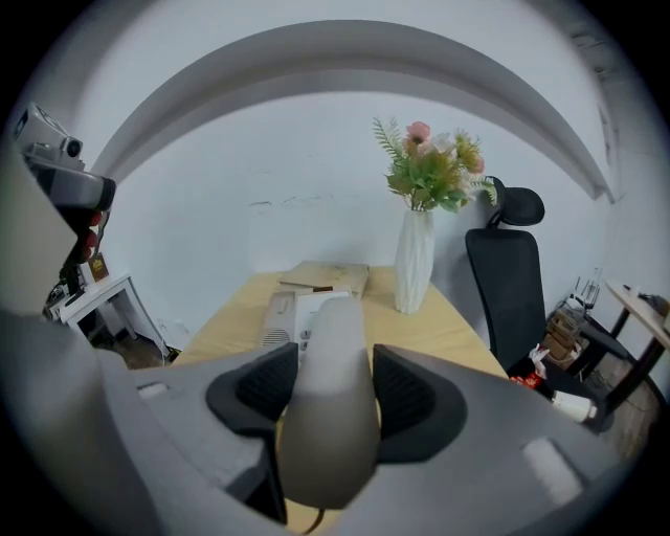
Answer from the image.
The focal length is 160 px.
the telephone handset near (x=329, y=398) range from camera = 7.2 centimeters
distance the spot at pixel (x=199, y=206) to the spot at pixel (x=412, y=161) = 72.0 centimeters
the spot at pixel (x=199, y=206) camera distance = 48.4 centimeters
the spot at pixel (x=412, y=161) z-depth = 20.3 centimeters
